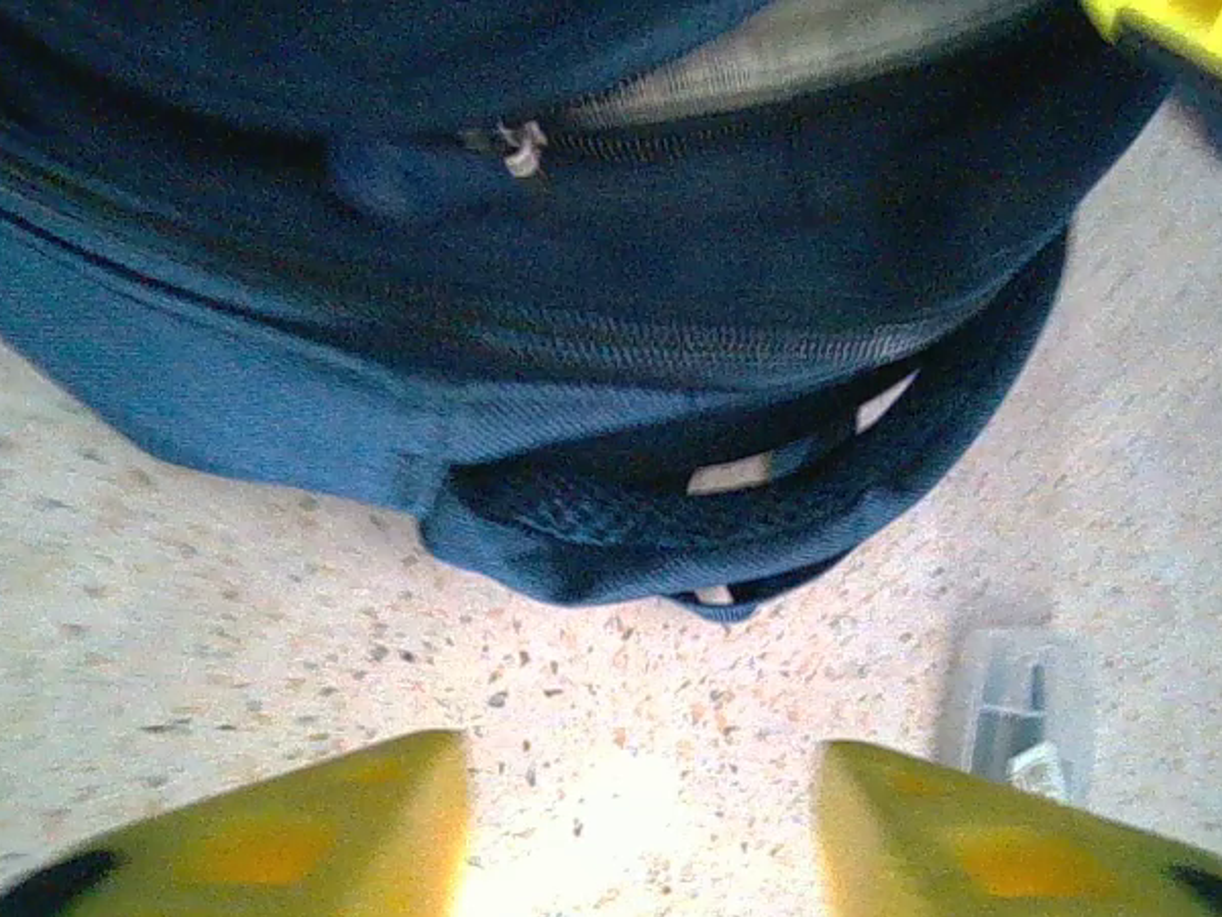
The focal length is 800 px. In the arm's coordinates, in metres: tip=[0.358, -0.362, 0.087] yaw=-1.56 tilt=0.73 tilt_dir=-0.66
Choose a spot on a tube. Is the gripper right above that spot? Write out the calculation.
Tube: at (1019, 706)
Going straight down, the gripper lands at: (463, 683)
Gap right in the picture ≈ 0.156 m
Gap up in the picture ≈ -0.017 m
Picture right, in the arm's axes = (cos(yaw), sin(yaw)) = (cos(-1.56), sin(-1.56)) = (0.011, -1.000)
Picture up, in the arm's axes = (-sin(yaw), cos(yaw)) = (1.000, 0.011)
Move = gap right × picture right + gap up × picture up = 0.156 × (0.011, -1.000) + (-0.017) × (1.000, 0.011) = (-0.015, -0.156) m
Goal = tip + move = (0.358, -0.362) + (-0.015, -0.156) = (0.343, -0.518) m
Distance to move = √((-0.015)² + (-0.156)²) = 0.157 m
Lined up (within 0.02 m)? 0.157 ≥ 0.02, so no
